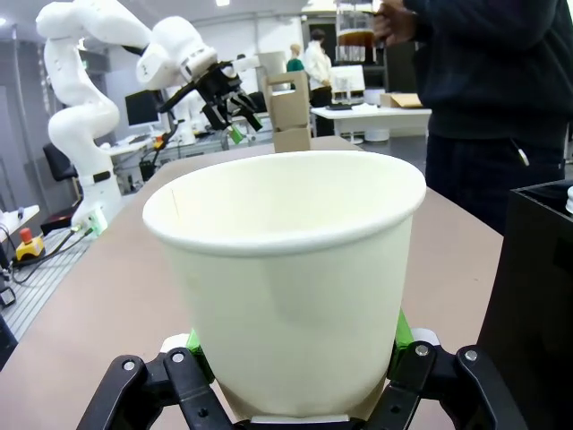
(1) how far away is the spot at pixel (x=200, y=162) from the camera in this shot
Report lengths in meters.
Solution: 0.967 meters
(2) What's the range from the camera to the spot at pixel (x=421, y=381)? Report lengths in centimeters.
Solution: 8.2 centimeters
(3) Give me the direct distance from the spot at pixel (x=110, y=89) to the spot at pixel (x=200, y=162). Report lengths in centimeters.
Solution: 581.6 centimeters
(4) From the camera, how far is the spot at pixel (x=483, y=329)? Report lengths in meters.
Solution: 0.164 meters
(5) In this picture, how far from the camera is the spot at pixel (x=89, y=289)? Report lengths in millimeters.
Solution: 364 millimeters
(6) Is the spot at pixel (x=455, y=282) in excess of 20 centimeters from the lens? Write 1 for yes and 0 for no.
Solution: 1
